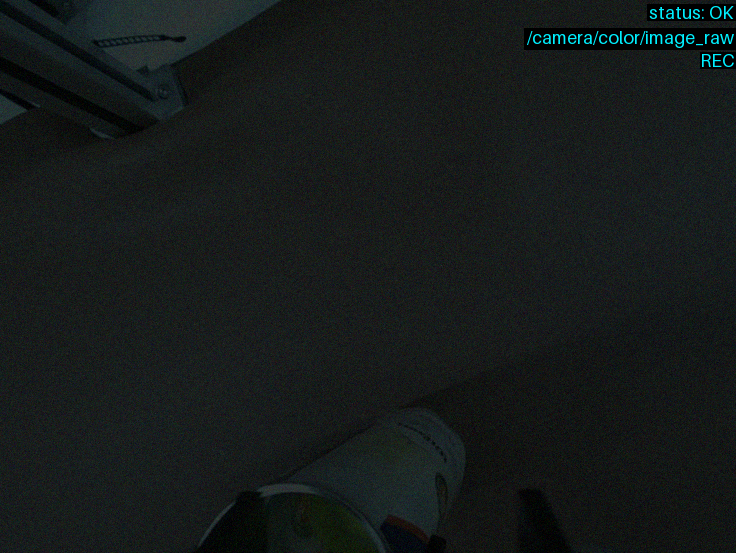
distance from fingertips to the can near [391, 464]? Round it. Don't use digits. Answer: Six centimetres
